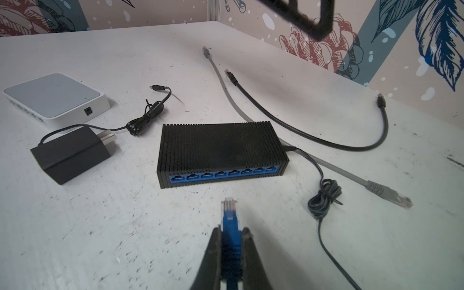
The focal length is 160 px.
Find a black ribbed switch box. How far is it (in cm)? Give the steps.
Location: (210, 152)
Endpoints: (158, 157), (280, 143)
Size in the image = sqrt((280 - 158)**2 + (157 - 143)**2) = 123 px
Actual size ~ 13.8 cm
Distance from the camera = focal length * actual size / size in the image = 160 * 13.8 / 123 = 18.0 cm
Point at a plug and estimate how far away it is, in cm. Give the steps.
Location: (70, 154)
Endpoints: (67, 133), (88, 169)
Size in the image = sqrt((88 - 67)**2 + (169 - 133)**2) = 42 px
Actual size ~ 4.1 cm
Distance from the camera = focal length * actual size / size in the image = 160 * 4.1 / 42 = 15.6 cm
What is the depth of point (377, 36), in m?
0.40
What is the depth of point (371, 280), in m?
0.14
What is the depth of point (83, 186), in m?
0.16
